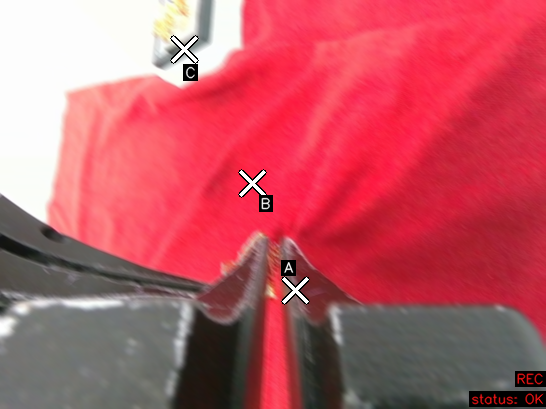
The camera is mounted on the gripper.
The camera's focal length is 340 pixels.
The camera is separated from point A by 0.088 meters.
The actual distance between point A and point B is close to 0.116 meters.
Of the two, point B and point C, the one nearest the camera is point B.
